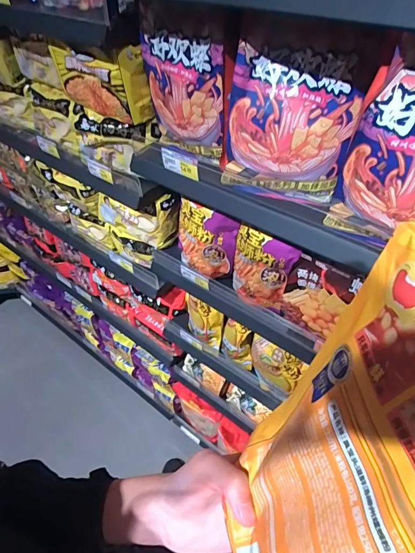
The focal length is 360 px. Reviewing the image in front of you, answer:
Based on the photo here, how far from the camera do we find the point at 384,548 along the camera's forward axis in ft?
0.486

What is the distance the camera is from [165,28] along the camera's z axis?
0.524m

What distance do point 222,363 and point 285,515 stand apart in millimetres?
771

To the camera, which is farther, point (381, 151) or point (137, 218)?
point (137, 218)

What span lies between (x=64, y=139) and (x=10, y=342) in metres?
1.547

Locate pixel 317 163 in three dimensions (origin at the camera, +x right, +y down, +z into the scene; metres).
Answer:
(0.155, -0.160, 0.503)

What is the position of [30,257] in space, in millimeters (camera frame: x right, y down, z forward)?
(-828, -89, 1675)

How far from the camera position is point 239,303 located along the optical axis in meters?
0.760

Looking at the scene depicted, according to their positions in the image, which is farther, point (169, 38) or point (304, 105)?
point (169, 38)

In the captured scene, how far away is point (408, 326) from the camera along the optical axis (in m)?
0.155

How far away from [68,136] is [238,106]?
514mm

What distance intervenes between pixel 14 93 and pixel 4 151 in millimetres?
206

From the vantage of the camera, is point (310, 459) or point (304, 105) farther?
point (304, 105)

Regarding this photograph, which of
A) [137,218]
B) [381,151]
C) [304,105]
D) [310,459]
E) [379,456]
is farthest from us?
[137,218]

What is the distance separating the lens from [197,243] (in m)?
0.735

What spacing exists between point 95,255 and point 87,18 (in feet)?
2.256

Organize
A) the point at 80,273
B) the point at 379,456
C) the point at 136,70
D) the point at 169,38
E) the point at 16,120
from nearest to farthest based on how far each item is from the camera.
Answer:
the point at 379,456
the point at 169,38
the point at 136,70
the point at 16,120
the point at 80,273

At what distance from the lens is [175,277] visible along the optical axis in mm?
868

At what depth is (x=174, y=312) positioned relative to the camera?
3.516 feet

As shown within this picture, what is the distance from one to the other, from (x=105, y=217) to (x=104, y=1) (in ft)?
1.580

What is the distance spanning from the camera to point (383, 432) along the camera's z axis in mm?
157

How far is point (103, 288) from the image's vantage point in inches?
51.10

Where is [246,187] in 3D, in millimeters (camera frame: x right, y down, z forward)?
(62, -141, 564)
